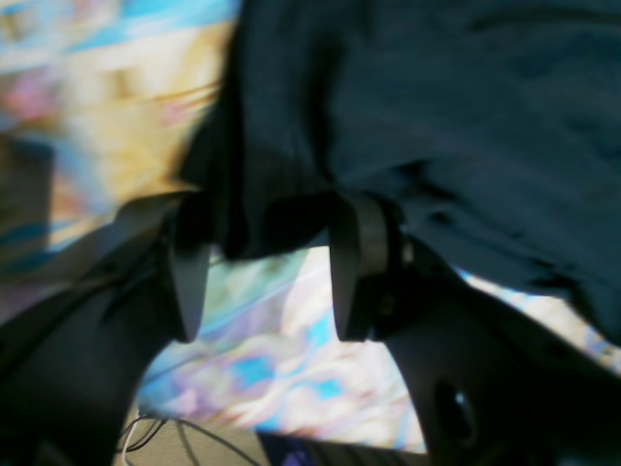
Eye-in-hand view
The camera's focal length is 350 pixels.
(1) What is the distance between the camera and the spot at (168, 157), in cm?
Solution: 10.5 cm
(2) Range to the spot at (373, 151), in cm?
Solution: 12.8 cm
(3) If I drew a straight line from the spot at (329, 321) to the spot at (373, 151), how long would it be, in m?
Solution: 0.072 m
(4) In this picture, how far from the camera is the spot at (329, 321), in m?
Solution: 0.150 m
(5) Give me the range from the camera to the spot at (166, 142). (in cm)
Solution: 10.3 cm
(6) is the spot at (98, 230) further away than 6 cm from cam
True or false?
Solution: True
